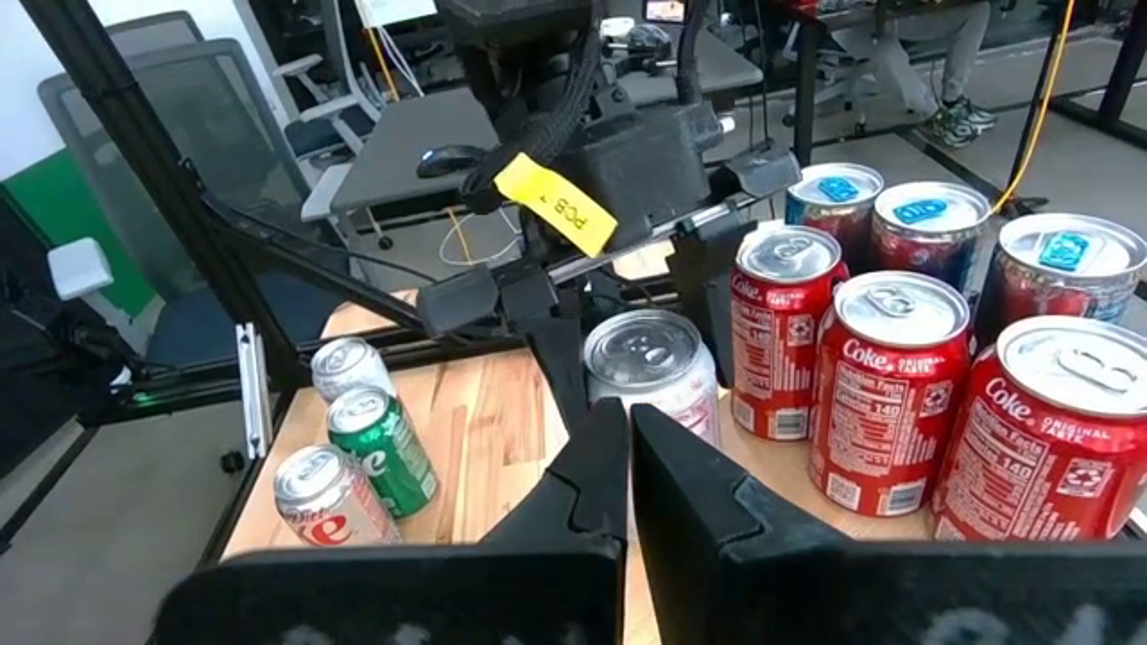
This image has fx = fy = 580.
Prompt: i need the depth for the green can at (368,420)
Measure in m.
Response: Depth: 0.481 metres.

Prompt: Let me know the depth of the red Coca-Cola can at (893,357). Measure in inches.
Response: Around 9.7 inches.

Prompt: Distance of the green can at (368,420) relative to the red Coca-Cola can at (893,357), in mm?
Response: The distance is about 396 millimetres.

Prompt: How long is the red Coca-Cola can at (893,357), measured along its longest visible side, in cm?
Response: It's 12.6 centimetres long.

